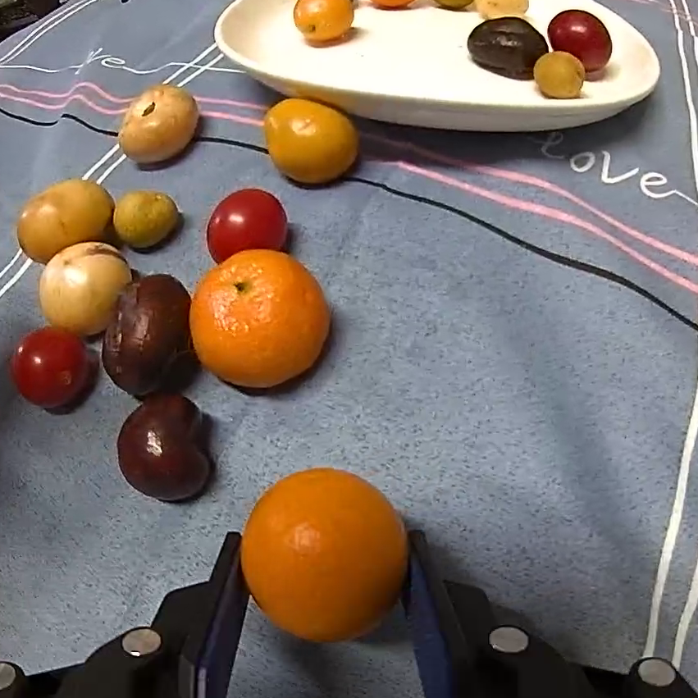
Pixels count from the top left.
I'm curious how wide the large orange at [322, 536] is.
~3.5 centimetres.

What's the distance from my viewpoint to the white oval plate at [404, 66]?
~22.6 centimetres.

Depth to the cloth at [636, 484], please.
~13.6 centimetres.

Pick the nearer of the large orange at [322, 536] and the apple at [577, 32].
The large orange.

